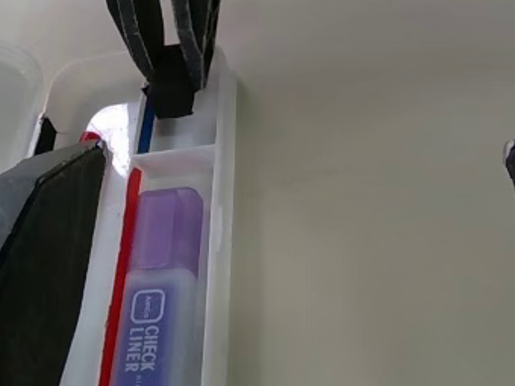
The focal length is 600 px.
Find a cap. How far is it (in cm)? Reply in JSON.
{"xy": [170, 212], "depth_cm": 22.6}
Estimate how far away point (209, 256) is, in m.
0.22
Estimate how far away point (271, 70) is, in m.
0.27
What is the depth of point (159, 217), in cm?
22.5
